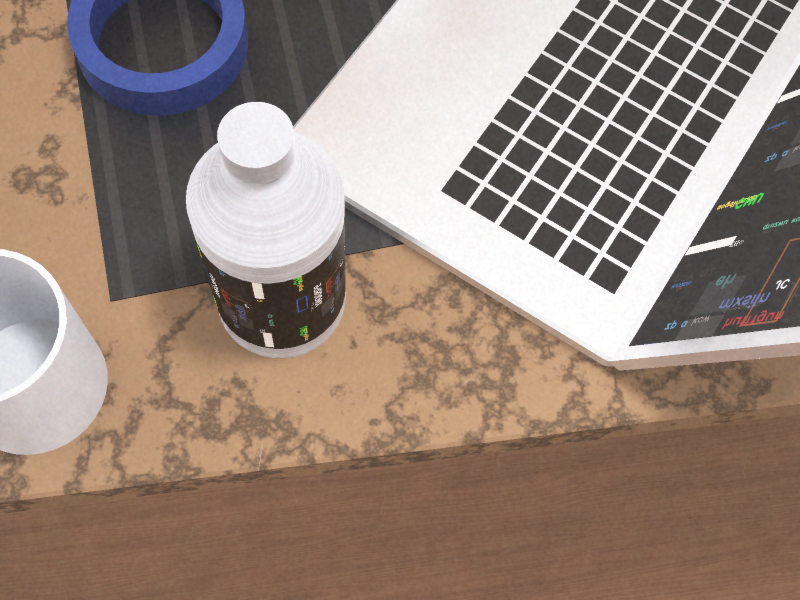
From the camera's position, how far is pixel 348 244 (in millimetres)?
588

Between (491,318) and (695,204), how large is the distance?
13.3 centimetres

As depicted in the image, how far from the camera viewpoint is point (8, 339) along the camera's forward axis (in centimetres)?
55.5

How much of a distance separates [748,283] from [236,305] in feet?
0.79

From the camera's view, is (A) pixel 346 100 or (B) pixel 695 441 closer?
(A) pixel 346 100

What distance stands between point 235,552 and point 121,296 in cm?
74.5

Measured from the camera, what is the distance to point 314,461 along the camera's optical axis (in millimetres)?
543

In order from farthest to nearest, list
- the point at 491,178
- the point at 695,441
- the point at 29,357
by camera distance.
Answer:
the point at 695,441 > the point at 491,178 > the point at 29,357

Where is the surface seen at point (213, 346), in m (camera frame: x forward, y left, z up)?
(0.563, 0.099, -0.025)

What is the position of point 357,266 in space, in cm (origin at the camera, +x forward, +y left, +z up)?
(58.4, 2.3, 1.9)

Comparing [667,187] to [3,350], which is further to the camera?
[667,187]

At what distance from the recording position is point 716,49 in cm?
63.2

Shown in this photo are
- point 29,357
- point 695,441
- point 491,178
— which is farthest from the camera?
point 695,441

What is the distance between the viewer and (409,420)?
1.812ft

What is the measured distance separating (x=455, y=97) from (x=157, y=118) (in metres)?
0.17

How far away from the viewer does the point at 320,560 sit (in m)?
1.25

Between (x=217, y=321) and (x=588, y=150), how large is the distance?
0.755ft

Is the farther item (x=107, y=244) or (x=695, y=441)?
(x=695, y=441)

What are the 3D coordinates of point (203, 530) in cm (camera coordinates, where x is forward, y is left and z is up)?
(125.8, 23.4, -27.4)

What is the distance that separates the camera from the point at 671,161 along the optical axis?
60.2cm

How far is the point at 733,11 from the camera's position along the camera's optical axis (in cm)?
64.3

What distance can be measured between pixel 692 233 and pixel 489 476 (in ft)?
2.50

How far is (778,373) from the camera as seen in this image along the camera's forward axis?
1.874 feet
